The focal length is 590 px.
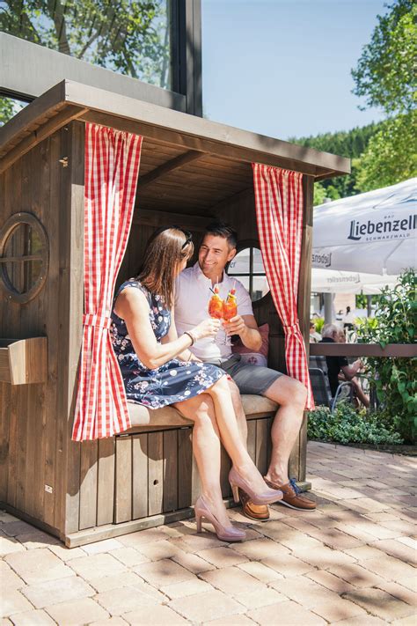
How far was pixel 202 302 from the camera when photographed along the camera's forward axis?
4.00 meters

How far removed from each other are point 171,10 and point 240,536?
15.9 feet

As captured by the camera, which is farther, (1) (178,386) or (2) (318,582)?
(1) (178,386)

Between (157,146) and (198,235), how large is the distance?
1551 millimetres

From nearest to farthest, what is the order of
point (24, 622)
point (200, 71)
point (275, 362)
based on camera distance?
point (24, 622) < point (275, 362) < point (200, 71)

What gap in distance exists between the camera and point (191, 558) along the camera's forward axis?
276 cm

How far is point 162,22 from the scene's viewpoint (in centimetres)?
559

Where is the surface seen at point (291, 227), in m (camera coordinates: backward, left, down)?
(-3.97, -0.56, -0.58)

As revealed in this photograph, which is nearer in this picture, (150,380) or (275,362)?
(150,380)

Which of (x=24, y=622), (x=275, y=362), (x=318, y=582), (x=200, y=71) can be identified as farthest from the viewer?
(x=200, y=71)

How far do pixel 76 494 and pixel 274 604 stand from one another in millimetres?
1120

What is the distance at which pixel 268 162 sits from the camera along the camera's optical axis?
3.77m

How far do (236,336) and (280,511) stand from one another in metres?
1.41

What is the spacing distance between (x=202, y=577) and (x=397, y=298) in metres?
3.55

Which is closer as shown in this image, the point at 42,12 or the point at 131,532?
the point at 131,532

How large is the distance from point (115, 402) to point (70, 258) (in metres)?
0.76

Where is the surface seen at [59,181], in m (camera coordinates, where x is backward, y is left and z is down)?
(-3.03, 0.77, -0.67)

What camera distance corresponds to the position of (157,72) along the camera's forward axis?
17.9 ft

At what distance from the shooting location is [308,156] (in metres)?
3.82

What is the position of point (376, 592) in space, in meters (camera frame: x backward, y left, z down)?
(-2.47, -0.70, 1.17)

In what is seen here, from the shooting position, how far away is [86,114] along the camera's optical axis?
2.92m

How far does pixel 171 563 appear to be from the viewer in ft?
8.89

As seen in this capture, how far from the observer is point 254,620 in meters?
2.21
